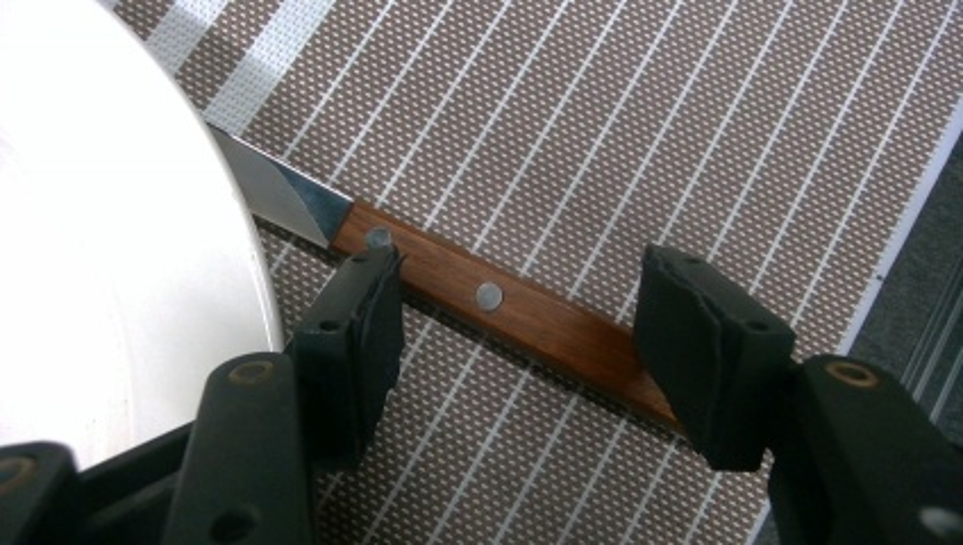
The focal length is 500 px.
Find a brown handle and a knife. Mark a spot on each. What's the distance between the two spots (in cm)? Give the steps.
Brown handle: at (571, 337), depth ≈ 10.9 cm
Knife: at (503, 303), depth ≈ 11.0 cm
Gap across the image ≈ 1.7 cm
Depth gap = 11.0 − 10.9 = 0.1 cm
Total distance = √(gap across the image² + depth gap²) = √(1.7² + 0.1²) = 1.7 cm
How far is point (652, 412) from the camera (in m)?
0.110
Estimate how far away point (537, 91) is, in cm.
12.5
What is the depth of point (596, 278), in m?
0.121
